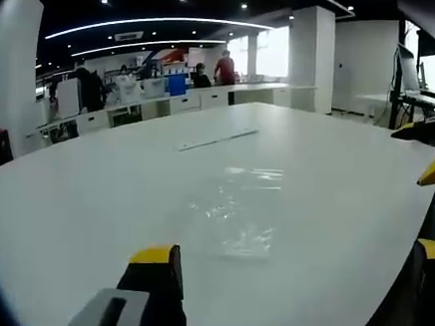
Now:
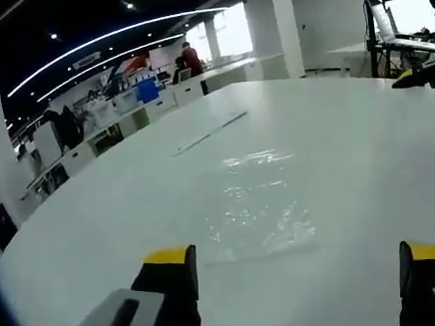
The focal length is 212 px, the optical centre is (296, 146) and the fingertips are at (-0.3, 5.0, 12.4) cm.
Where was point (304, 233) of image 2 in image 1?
[261, 248]
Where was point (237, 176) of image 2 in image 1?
[233, 185]
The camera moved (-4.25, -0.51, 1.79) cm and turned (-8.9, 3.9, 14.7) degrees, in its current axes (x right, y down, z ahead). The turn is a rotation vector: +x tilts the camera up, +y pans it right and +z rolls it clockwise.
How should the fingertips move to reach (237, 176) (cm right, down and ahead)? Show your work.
Same point in image 1: (233, 185)
Lens distortion: too large to triangulate
Depth ≈ 37.1 cm
Right of the camera ≈ -10.6 cm
Down from the camera ≈ 5.4 cm
From the fingertips = (right, down, depth) - fingertips = (-10.6, 5.4, 37.1) - (-0.3, 5.0, 12.4) = (-10.3, 0.4, 24.7) cm
Is that point where the fingertips would close? no
